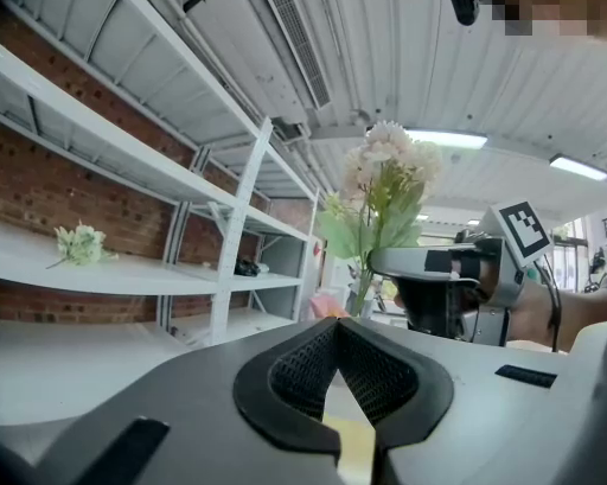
**What depth does the camera see the surface at (308, 150) at?**
About 6.7ft.

**how far away is the surface at (491, 189) from the camera in this shot**
About 6.9ft.

**Find the real distance, not the image one, between the surface at (491, 182) and the surface at (177, 281).**
About 13.2ft.

**Range to the surface at (295, 87)?**
About 4.2ft.

